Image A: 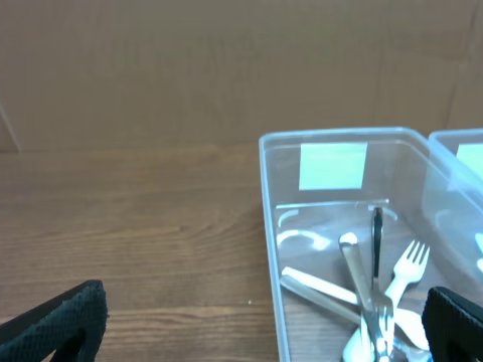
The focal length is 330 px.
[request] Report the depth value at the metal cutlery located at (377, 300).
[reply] 27.3 cm
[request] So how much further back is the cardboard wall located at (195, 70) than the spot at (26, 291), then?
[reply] 22.8 cm
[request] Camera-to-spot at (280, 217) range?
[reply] 40.4 cm
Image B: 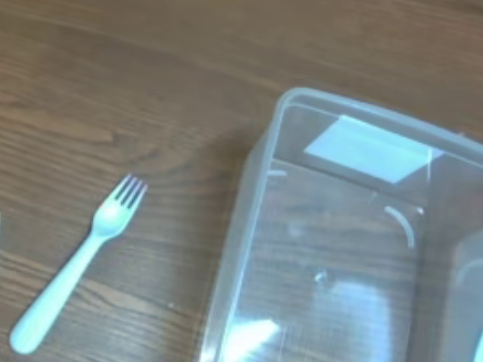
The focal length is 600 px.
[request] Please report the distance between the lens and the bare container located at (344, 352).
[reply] 48.9 cm
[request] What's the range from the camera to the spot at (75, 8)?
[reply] 51.1 cm
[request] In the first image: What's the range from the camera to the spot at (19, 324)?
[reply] 7.0 cm
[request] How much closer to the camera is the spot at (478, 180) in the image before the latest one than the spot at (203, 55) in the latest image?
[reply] 26.5 cm
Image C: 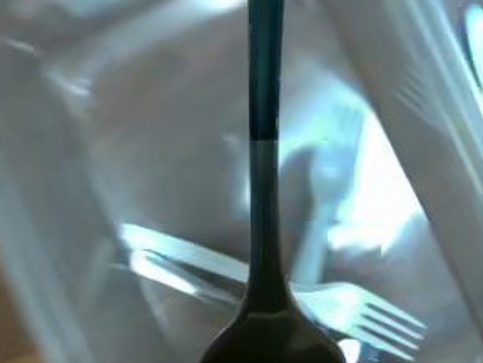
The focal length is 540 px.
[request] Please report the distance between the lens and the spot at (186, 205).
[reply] 31.0 cm
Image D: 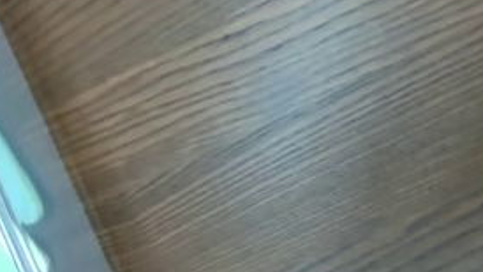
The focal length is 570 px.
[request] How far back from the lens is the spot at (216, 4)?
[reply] 36.8 cm
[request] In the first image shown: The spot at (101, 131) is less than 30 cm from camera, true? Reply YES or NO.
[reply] NO
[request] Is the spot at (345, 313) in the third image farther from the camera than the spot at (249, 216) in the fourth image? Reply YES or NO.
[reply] NO
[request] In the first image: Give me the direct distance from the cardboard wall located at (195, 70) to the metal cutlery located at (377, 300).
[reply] 45.4 cm
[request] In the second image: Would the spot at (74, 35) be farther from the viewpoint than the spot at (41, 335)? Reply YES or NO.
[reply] YES
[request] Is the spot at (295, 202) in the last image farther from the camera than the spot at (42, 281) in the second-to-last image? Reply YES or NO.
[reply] YES
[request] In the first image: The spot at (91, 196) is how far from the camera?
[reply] 48.6 cm
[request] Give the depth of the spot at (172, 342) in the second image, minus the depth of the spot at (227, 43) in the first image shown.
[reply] -9.2 cm
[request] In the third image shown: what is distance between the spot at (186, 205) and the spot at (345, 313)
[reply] 10.8 cm
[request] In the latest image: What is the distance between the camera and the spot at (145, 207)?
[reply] 39.2 cm
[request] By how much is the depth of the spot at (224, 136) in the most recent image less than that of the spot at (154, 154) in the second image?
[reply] 11.6 cm
